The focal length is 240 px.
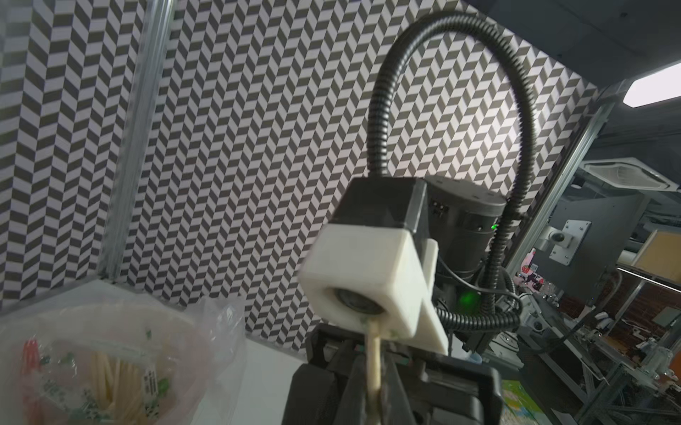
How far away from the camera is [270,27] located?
50.7 centimetres

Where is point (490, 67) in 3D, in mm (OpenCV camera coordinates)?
(292, -342, 538)

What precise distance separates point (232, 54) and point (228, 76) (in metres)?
0.044

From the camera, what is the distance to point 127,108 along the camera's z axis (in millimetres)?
508

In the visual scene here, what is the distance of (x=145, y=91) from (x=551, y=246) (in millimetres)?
1031

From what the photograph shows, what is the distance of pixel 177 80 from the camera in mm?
527

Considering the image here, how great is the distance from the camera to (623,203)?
0.479 m

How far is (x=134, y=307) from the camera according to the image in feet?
0.944

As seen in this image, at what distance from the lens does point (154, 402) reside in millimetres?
262

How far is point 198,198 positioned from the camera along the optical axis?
58.6cm

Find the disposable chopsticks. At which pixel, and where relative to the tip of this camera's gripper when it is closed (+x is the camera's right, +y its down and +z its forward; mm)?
(375, 340), offset (5, -16, -17)

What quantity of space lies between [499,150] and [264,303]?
713mm

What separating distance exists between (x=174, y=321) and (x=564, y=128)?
0.840 meters

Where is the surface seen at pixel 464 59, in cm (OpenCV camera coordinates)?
(23.2, -35.5, 53.2)

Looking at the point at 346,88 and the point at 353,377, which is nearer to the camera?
the point at 353,377

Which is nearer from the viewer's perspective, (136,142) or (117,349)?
(117,349)

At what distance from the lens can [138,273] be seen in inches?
24.70
